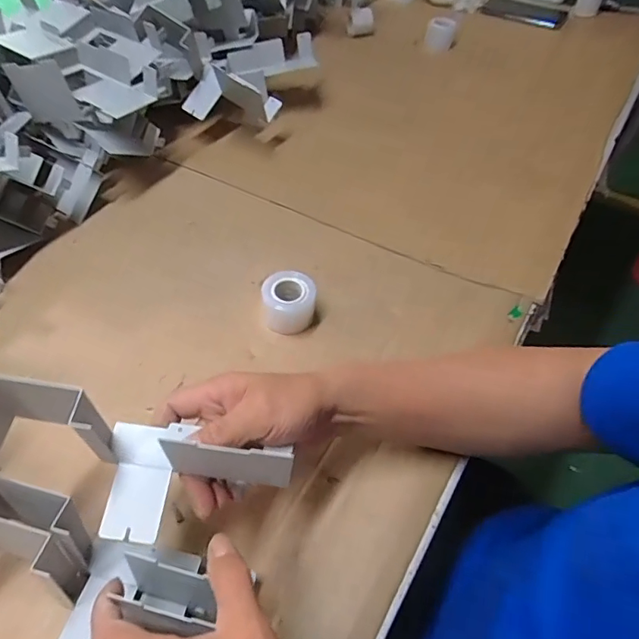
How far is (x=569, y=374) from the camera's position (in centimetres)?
41.0

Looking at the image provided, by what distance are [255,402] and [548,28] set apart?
1.066 m

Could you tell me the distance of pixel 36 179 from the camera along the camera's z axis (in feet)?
1.945

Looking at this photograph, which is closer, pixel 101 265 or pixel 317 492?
pixel 317 492

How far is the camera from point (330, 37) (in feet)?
3.239

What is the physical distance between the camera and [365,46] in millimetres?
989

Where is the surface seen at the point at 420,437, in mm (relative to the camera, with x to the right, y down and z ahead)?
(80, 98, 408)

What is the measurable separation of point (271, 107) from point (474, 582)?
0.633 metres

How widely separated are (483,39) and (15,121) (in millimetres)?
844

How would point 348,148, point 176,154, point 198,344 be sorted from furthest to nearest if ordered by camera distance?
point 348,148
point 176,154
point 198,344

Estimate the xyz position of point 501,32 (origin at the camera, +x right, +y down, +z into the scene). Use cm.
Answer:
(34.4, -55.5, 100.5)

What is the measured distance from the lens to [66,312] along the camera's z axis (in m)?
0.538

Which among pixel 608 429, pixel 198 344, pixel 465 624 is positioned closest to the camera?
pixel 608 429

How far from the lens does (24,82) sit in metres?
0.569

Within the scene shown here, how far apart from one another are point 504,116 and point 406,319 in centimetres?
54.1

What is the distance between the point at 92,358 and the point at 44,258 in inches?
7.10

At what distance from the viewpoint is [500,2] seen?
107.6cm

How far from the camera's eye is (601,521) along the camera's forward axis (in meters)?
0.346

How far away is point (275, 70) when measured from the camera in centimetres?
79.5

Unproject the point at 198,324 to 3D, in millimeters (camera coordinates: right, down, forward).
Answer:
(-140, 7, 543)

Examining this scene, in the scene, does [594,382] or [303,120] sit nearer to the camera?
[594,382]

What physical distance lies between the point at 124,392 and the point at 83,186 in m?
0.311

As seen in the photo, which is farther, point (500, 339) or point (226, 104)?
point (226, 104)
